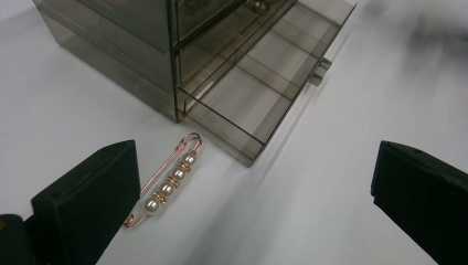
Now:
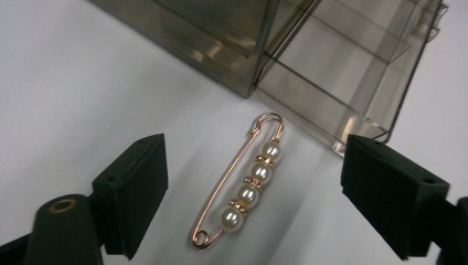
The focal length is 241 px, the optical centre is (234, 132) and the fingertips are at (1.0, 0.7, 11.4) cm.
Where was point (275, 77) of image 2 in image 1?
[199, 109]
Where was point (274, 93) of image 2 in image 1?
[199, 120]
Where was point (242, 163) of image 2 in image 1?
[169, 168]
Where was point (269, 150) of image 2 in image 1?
[187, 158]
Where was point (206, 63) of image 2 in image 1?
[151, 98]
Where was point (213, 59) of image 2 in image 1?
[152, 95]
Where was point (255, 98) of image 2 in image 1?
[185, 123]
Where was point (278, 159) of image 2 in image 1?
[195, 165]
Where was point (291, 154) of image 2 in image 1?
[208, 162]
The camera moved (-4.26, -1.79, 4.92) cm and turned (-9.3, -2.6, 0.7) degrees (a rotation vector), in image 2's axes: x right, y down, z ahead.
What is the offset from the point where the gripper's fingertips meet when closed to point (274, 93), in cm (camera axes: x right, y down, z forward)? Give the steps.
In image 1: (199, 120)
Lens distortion: small
Corrected for the turn = (199, 120) rotated by (9.3, 2.6, -0.7) degrees = (209, 81)
Disparity in x = 209 - 274 = -65 px
Pixels from centre = 209 - 234 = -25 px
Depth = (focal length * move right - pixels from centre * move ahead) / disparity = (241 * (-4.26) - (-25) * 4.92) / (-65) = (-1026.66 - (-123)) / (-65) = -903.66 / (-65) = 13.9 cm
Right of the camera = (x - centre x) * depth / focal length = (274 - 234) * 13.9 / 241 = 2.3 cm
Down from the camera = (y - centre y) * depth / focal length = (93 - 132) * 13.9 / 241 = -2.2 cm
Offset = (right, down, depth) - fingertips = (2.3, -2.2, 13.9) - (1.0, 0.7, 11.4) = (1.3, -2.9, 2.5) cm
Is that point where the fingertips would close? no
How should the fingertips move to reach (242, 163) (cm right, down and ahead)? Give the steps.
In image 1: (169, 168)
Lens distortion: small
Corrected for the turn = (169, 168) rotated by (9.3, 2.6, -0.7) degrees = (181, 129)
Disparity in x = 181 - 242 = -61 px
Pixels from centre = 181 - 234 = -53 px
Depth = (focal length * move right - pixels from centre * move ahead) / disparity = (241 * (-4.26) - (-53) * 4.92) / (-61) = (-1026.66 - (-260.76)) / (-61) = -765.9 / (-61) = 12.6 cm
Right of the camera = (x - centre x) * depth / focal length = (242 - 234) * 12.6 / 241 = 0.4 cm
Down from the camera = (y - centre y) * depth / focal length = (163 - 132) * 12.6 / 241 = 1.6 cm
Offset = (right, down, depth) - fingertips = (0.4, 1.6, 12.6) - (1.0, 0.7, 11.4) = (-0.6, 0.9, 1.2) cm
Is that point where the fingertips would close? maybe
